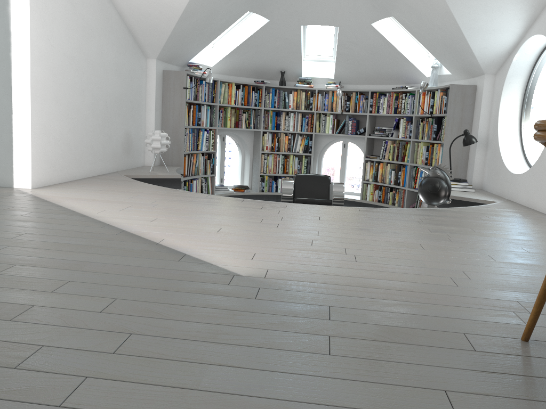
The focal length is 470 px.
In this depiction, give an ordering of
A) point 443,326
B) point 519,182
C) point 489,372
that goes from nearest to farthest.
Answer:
point 489,372 → point 443,326 → point 519,182

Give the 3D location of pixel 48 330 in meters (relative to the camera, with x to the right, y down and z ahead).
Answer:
(-0.70, 0.43, 1.46)

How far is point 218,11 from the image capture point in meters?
6.00

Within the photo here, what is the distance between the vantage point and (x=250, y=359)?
135 centimetres

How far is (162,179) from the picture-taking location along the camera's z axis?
5696 mm

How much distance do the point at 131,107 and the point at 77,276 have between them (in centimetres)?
446

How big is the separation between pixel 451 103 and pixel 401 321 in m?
5.32

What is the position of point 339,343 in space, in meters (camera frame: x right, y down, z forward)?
(0.21, 0.48, 1.49)

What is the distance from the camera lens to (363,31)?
282 inches

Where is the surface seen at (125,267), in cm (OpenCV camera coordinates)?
(-66, 35, 212)

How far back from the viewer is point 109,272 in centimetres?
204

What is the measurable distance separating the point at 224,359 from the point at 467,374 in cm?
69

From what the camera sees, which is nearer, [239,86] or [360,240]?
[360,240]

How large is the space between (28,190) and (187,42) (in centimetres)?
337

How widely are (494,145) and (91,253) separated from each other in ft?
17.0

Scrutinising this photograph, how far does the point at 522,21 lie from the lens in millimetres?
4977

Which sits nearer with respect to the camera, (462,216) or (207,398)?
(207,398)

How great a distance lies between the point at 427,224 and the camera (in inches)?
140

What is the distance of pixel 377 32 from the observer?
7028mm

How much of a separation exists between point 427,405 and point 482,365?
1.08 feet

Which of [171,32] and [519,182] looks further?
[171,32]

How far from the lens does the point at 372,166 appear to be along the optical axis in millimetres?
8025

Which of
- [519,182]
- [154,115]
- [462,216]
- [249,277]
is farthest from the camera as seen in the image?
[154,115]
